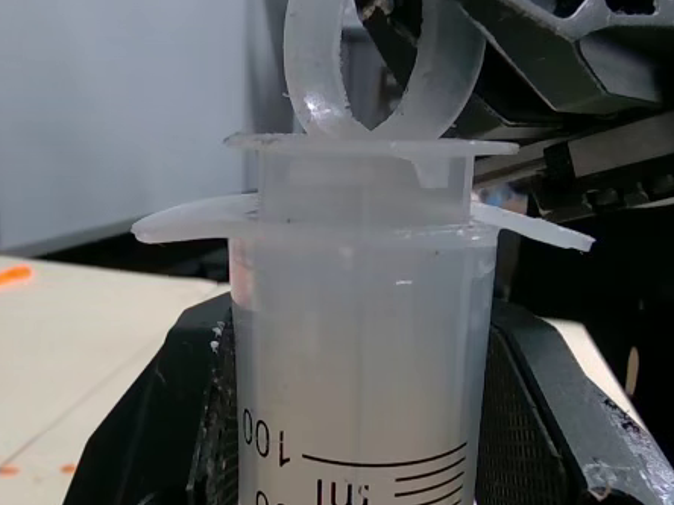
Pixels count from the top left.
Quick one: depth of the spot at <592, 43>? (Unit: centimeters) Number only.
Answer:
7.9
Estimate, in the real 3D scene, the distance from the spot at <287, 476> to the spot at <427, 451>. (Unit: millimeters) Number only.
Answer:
18
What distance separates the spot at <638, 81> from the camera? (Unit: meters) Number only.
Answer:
0.092
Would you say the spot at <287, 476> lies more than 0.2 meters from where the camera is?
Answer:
Nope
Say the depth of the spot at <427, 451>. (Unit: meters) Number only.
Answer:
0.076
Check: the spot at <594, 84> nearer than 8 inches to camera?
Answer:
Yep
